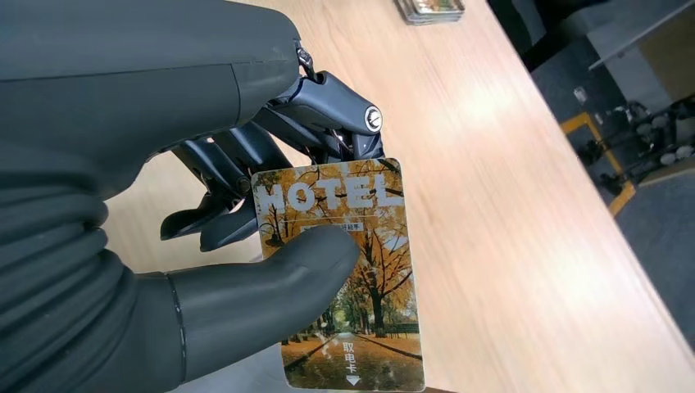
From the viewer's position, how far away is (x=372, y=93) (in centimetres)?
31.7
